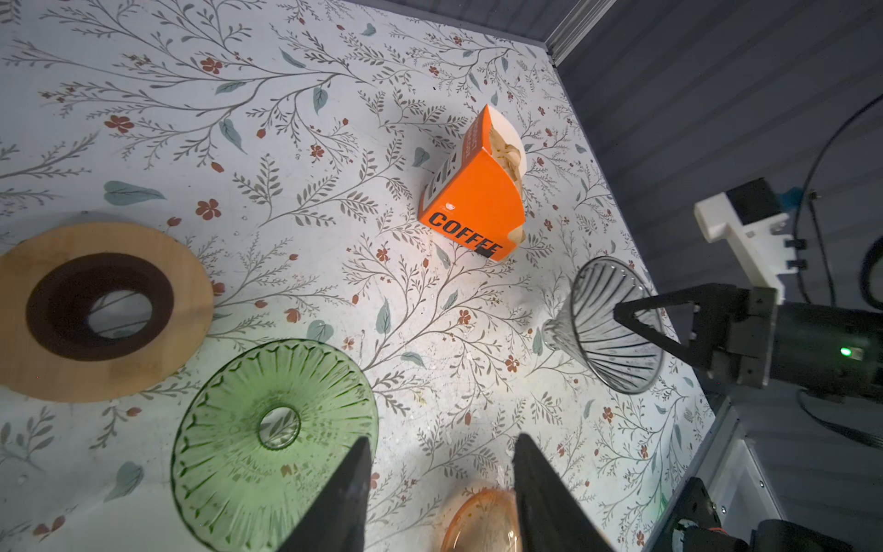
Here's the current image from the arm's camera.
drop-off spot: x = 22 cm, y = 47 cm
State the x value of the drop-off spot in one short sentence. The drop-off spot's x value is 22 cm.
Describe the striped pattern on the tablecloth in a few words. It's not striped; it has leaves and flowers.
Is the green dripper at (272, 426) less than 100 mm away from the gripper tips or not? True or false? false
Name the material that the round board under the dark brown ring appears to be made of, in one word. Wood
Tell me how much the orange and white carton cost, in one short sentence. I can't tell what the carton cost from the photo.
